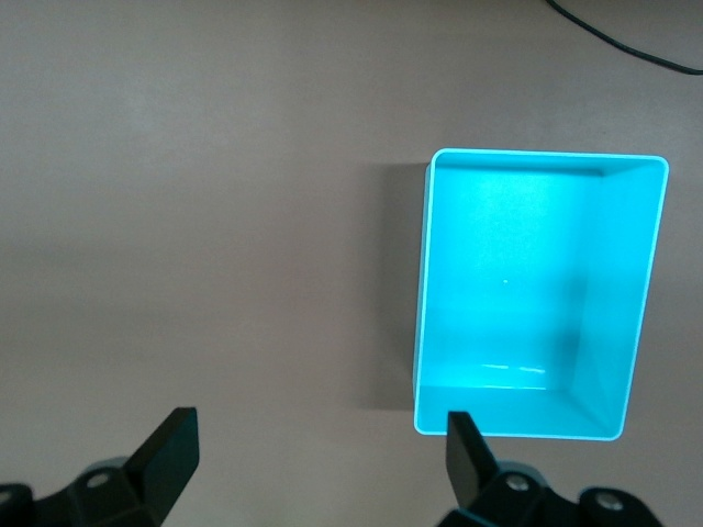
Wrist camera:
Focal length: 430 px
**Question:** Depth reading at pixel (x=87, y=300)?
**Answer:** About 570 millimetres from the camera.

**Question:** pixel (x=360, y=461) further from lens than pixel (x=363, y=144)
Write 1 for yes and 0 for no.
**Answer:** 1

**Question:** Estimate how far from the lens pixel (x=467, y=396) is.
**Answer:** The depth is 561 millimetres.

